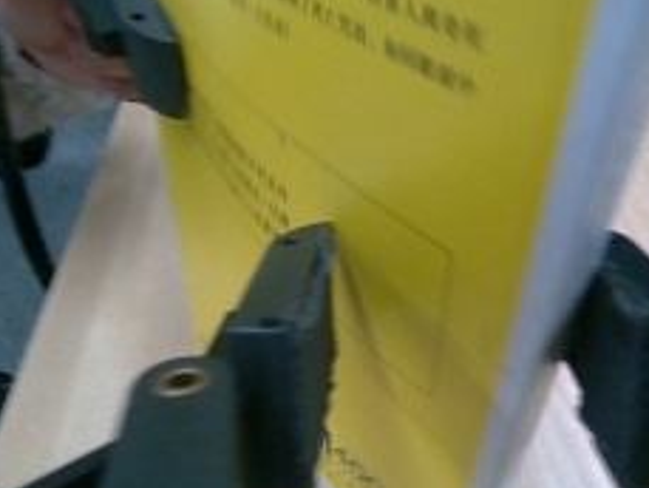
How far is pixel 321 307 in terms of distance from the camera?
0.265 feet

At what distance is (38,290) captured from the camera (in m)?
1.22

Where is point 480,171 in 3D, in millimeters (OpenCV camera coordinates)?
(22, -10, 82)

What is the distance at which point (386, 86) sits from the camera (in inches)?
3.58

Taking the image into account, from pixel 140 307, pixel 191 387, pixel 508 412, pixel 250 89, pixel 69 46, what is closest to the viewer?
pixel 191 387

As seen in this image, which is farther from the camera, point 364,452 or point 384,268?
point 364,452

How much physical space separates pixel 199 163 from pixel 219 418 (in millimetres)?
115

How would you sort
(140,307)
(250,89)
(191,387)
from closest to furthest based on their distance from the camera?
(191,387) < (250,89) < (140,307)

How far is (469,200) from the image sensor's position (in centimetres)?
8.6

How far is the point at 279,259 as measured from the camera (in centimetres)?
8.8

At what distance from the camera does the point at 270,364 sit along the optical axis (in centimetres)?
7.2

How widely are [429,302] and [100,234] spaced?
0.830ft

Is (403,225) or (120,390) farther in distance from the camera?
(120,390)

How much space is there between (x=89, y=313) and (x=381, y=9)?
231 millimetres

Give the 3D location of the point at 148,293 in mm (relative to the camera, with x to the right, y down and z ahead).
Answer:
(-78, 22, 288)

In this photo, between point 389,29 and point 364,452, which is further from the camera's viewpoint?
point 364,452

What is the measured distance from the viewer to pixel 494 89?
0.07 meters

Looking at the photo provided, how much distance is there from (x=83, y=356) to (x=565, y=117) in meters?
0.24

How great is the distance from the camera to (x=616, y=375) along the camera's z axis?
7.6cm

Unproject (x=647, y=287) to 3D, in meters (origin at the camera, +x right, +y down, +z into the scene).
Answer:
(0.042, 0.006, 0.076)

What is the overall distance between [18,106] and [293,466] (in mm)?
283

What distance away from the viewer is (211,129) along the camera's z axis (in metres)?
0.15

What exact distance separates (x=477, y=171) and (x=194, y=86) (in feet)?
0.29
